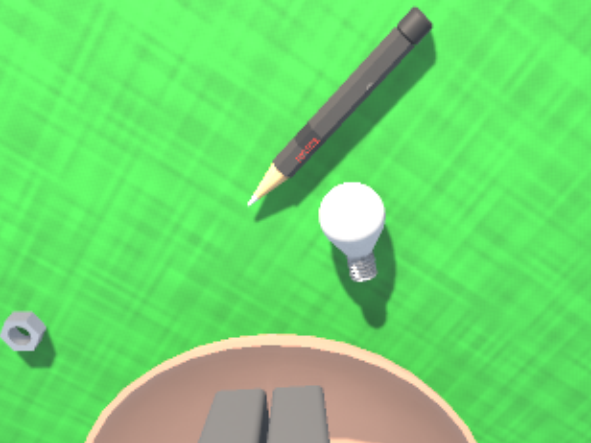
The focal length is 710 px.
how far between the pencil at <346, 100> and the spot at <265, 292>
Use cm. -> 9.7 cm
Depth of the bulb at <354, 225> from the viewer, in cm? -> 28.1 cm
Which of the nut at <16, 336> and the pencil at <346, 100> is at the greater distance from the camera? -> the nut
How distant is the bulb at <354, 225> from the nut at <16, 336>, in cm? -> 17.3 cm
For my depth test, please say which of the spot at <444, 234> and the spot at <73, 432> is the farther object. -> the spot at <73, 432>
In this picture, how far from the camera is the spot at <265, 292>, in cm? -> 32.7 cm
